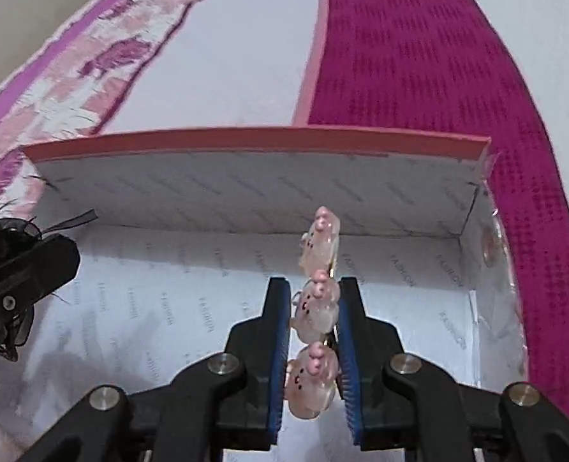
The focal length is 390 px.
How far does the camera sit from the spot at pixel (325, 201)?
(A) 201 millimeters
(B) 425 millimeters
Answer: A
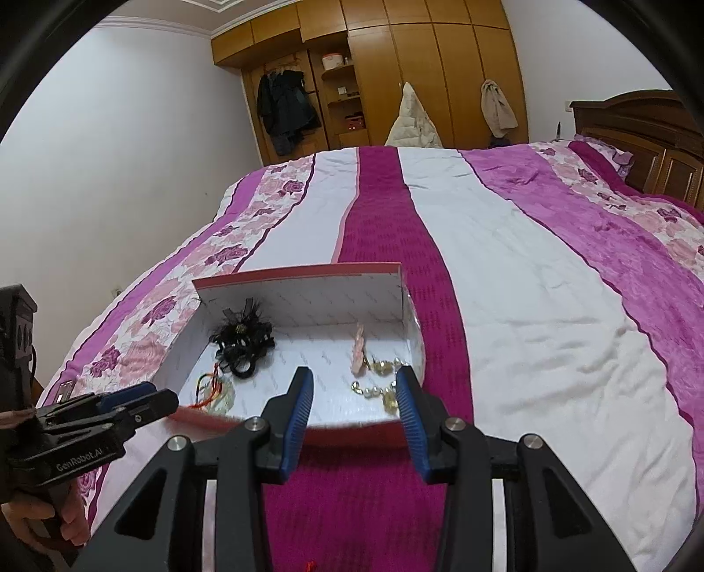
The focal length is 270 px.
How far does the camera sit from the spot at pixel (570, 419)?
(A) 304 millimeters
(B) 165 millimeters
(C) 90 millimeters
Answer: B
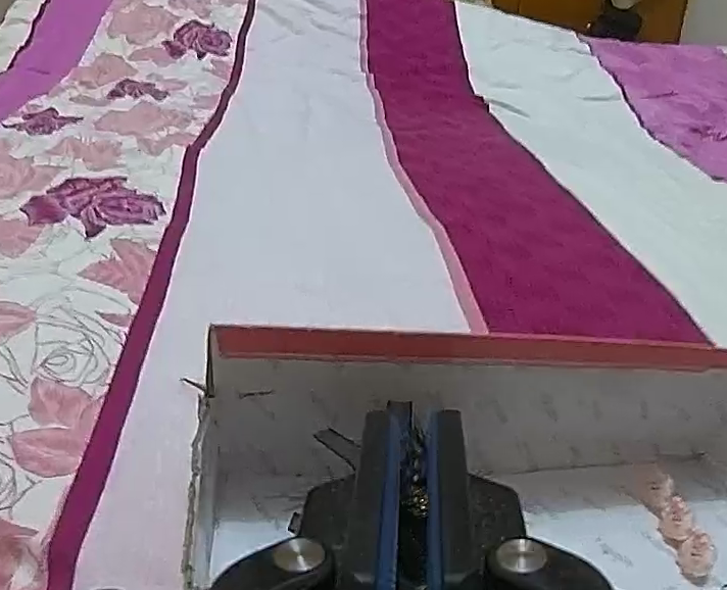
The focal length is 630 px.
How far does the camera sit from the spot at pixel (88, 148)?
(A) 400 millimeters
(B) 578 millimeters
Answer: B
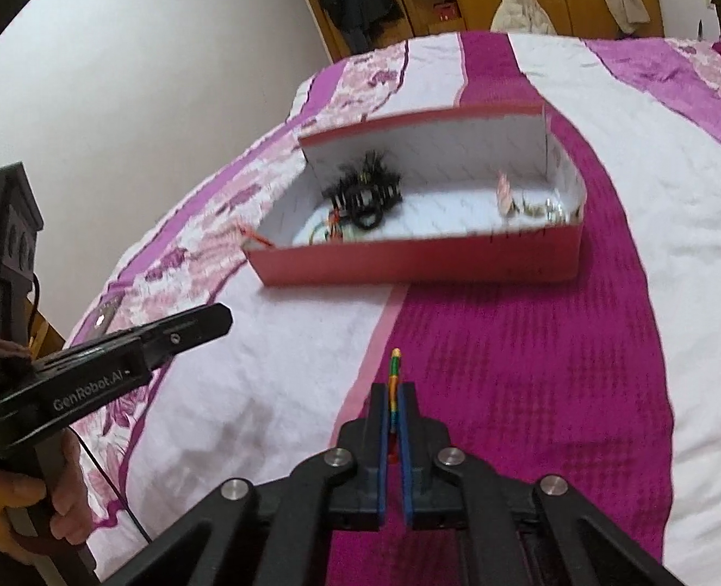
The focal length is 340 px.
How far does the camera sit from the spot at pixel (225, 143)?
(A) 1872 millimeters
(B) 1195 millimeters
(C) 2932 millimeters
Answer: A
